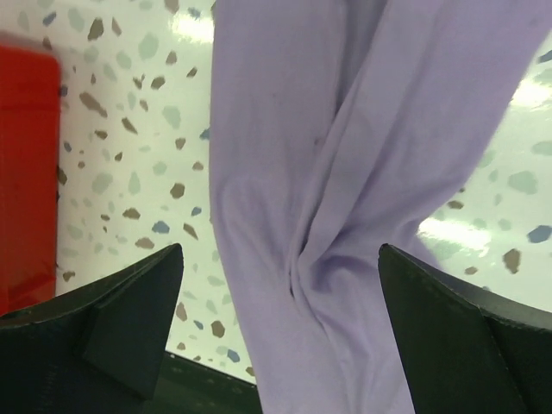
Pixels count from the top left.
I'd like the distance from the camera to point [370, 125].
9.5 inches
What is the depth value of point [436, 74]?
8.8 inches
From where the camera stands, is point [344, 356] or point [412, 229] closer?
point [412, 229]
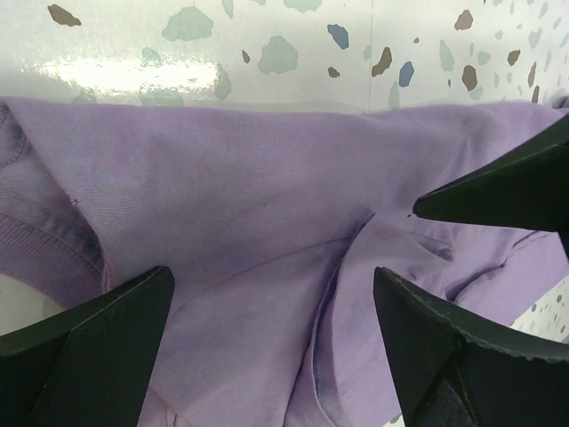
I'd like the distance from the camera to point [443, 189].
7.2 inches
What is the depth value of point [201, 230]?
5.7 inches
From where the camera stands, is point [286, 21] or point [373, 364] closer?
point [286, 21]
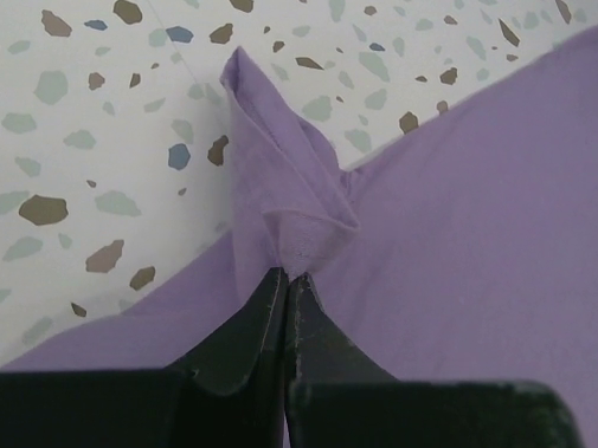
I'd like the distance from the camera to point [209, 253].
9.5 inches
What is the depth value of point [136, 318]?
8.9 inches
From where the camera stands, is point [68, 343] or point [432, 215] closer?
point [68, 343]
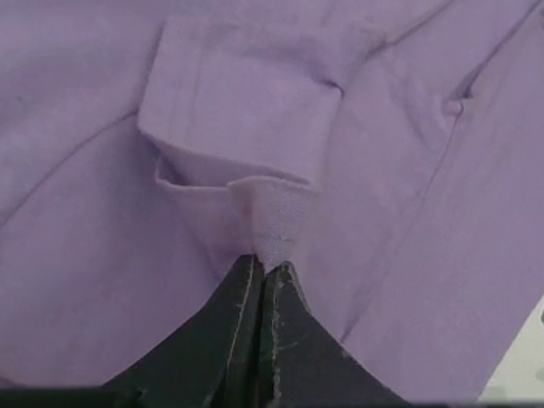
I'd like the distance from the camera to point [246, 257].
5.6 inches
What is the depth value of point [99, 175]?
8.8 inches
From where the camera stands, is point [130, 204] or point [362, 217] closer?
point [130, 204]
